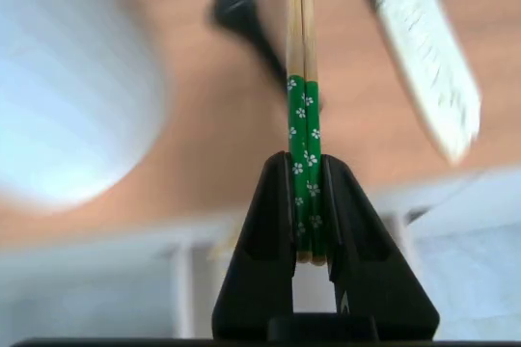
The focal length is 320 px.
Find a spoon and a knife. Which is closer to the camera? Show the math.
Spoon: pixel (245, 23), depth ≈ 28.4 cm
Knife: pixel (428, 66), depth ≈ 23.7 cm
Compare the depths: 23.7 < 28.4
Closer: knife
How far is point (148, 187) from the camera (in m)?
0.244
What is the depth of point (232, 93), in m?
0.266
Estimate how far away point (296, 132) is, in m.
0.140
